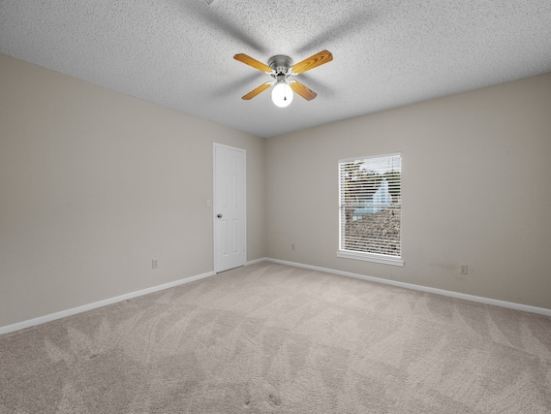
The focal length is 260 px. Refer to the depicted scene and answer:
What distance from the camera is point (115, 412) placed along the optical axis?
4.90ft

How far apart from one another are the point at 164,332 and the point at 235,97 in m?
2.85

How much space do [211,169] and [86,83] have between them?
1939 millimetres

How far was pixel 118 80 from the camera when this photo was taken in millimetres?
2901

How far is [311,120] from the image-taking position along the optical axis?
4340mm

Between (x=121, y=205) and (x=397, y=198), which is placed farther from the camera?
(x=397, y=198)

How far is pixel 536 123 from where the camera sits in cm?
285

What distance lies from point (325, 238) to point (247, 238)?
1513 millimetres

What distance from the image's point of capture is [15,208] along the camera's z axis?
2.42m

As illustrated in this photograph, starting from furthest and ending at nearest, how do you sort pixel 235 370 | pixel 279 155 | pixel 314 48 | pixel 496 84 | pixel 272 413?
pixel 279 155, pixel 496 84, pixel 314 48, pixel 235 370, pixel 272 413

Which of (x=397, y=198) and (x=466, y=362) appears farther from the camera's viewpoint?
(x=397, y=198)

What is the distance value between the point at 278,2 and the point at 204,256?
350 centimetres

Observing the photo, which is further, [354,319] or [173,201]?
[173,201]

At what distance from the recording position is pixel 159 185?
360 cm

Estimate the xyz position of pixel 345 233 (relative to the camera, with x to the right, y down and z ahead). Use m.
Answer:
(1.19, 0.44, 4.41)

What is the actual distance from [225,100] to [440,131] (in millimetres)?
2894

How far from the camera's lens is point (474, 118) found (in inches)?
126

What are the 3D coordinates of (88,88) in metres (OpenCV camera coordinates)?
(-2.15, -1.36, 2.92)

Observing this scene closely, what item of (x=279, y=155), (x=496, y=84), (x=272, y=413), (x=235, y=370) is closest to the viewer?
(x=272, y=413)

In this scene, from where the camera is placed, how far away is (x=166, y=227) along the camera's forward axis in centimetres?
369

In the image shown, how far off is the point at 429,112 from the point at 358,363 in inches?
128

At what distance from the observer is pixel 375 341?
7.46ft

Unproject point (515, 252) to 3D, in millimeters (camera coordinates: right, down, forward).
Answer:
(2749, 520, 2986)
